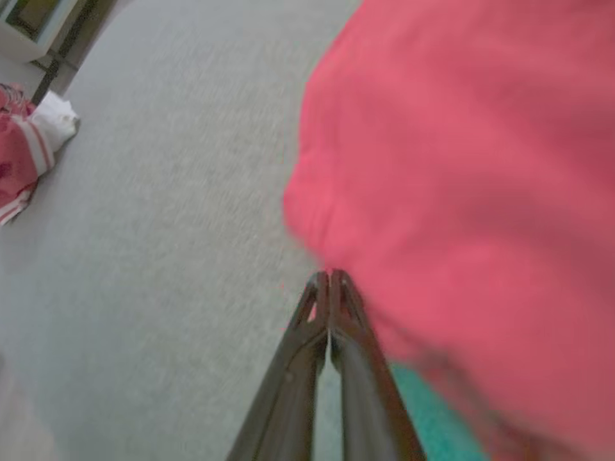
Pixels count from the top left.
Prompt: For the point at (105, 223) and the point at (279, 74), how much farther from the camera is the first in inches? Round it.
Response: About 3 inches.

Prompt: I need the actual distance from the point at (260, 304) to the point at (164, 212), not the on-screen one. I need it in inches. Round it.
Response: Approximately 4 inches.

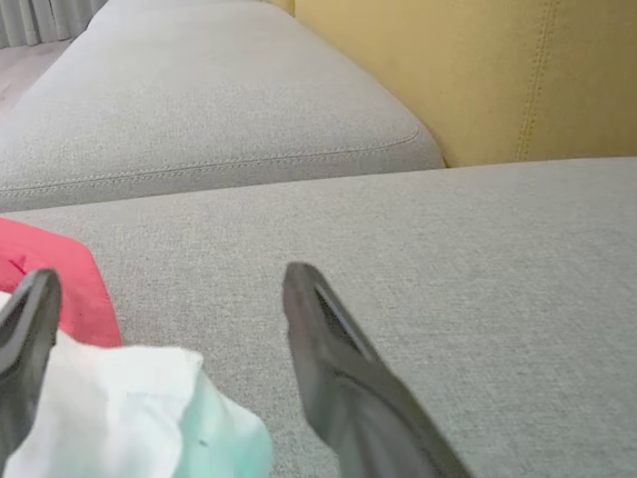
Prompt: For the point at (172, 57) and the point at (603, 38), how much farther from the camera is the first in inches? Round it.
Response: About 12 inches.

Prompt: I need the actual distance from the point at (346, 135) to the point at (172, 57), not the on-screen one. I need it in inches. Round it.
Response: Approximately 15 inches.

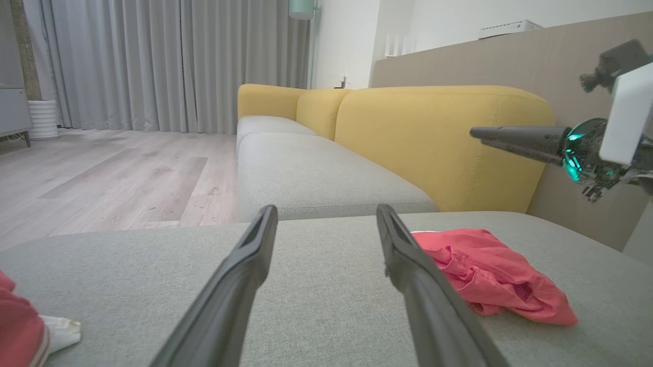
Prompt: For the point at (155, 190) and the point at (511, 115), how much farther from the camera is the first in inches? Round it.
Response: About 30 inches.

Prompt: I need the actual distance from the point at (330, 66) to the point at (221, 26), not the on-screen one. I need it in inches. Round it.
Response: Approximately 61 inches.

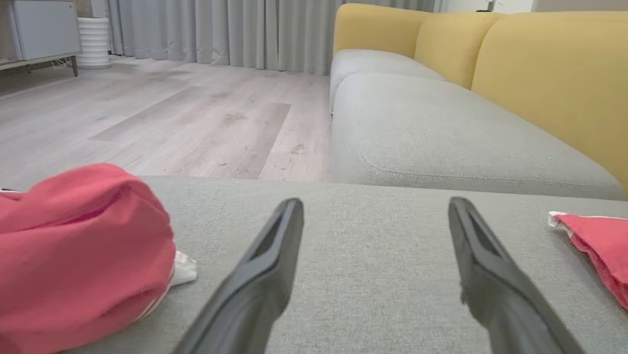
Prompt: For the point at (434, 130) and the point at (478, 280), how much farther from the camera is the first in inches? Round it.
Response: About 27 inches.

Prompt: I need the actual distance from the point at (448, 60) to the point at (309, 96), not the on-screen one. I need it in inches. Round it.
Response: Approximately 44 inches.

